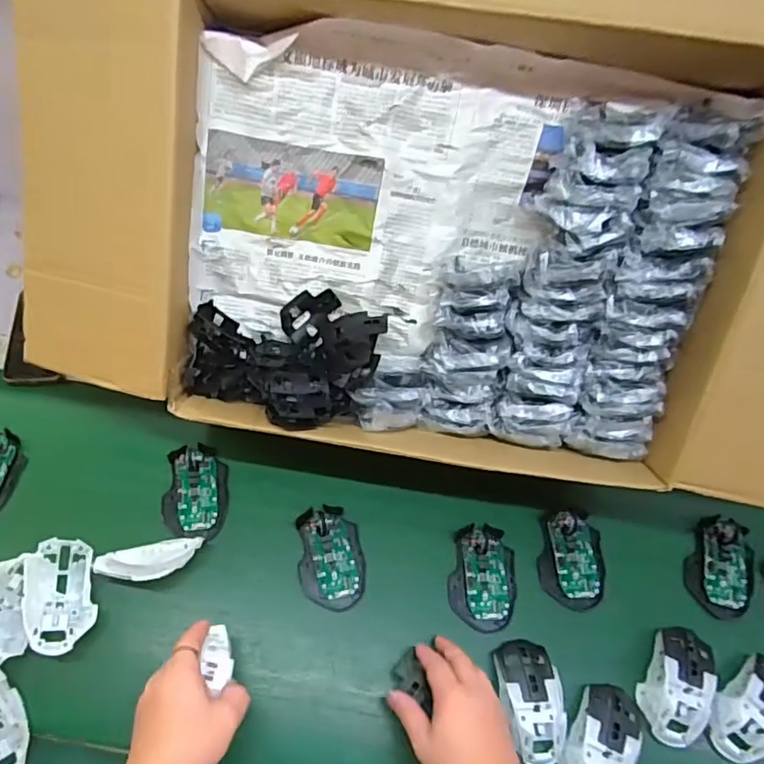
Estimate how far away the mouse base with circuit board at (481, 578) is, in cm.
63.9
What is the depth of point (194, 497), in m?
0.653
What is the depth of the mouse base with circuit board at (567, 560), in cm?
64.8
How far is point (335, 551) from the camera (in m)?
0.633
